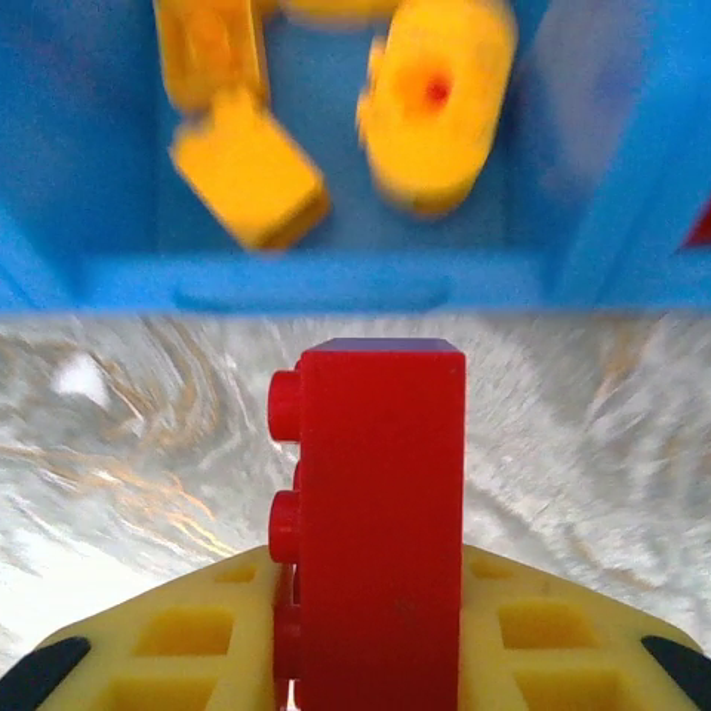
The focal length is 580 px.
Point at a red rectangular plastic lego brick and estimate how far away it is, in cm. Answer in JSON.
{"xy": [368, 526], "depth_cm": 6.6}
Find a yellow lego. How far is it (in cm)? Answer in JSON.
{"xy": [437, 74], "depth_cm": 17.3}
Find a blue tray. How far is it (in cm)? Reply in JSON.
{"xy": [28, 119], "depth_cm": 13.9}
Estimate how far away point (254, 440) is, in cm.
21.5
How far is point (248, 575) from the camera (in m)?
0.080
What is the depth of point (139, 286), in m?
0.160
